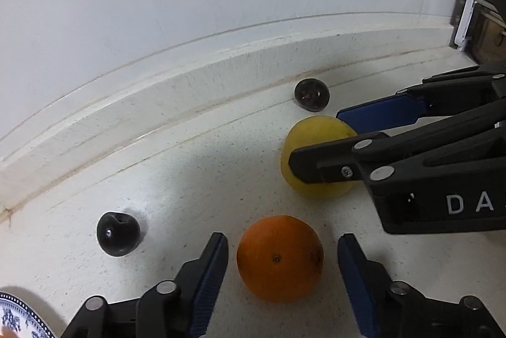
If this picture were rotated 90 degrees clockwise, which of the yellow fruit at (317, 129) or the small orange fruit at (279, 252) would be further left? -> the small orange fruit
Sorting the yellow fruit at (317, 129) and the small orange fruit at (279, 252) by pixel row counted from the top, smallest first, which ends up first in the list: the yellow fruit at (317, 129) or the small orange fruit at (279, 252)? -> the yellow fruit
